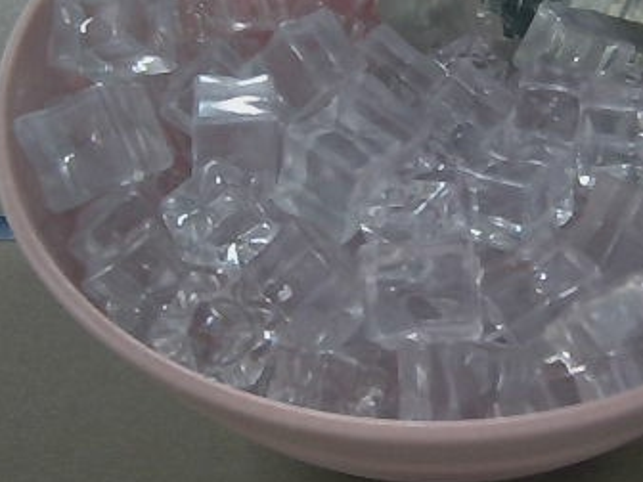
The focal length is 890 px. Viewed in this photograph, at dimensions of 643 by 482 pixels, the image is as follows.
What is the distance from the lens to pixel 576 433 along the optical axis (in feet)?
0.512

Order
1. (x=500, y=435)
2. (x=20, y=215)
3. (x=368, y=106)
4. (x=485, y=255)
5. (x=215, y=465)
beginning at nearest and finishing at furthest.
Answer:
(x=500, y=435)
(x=20, y=215)
(x=485, y=255)
(x=368, y=106)
(x=215, y=465)

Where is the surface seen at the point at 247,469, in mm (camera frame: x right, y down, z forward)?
(-19, 61, 249)

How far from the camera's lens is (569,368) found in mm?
182

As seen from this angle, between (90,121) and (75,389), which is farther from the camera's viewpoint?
(75,389)

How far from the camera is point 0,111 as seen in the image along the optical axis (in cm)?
20.4

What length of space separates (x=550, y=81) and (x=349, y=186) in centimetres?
6.6

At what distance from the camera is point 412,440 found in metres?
0.153

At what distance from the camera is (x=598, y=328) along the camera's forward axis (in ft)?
0.604

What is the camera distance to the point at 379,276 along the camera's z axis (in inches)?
7.93

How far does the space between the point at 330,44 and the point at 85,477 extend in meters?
0.135

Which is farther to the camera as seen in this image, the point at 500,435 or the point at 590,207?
the point at 590,207

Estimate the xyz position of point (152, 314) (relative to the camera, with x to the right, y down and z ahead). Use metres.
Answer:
(-0.036, 0.015, 0.197)

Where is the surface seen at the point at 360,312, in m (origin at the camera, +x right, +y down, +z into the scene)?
(0.009, 0.016, 0.197)

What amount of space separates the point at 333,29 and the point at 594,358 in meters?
0.116

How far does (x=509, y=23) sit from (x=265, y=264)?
4.05 inches

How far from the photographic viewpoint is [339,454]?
0.170m

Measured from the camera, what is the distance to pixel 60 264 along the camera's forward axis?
0.187 meters

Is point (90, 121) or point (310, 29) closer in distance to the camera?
point (90, 121)

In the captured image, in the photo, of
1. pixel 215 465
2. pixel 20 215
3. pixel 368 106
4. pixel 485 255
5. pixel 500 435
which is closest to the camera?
pixel 500 435

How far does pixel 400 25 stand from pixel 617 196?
0.267 ft

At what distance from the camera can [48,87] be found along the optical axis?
224 millimetres

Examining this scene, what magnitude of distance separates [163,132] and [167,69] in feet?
0.071
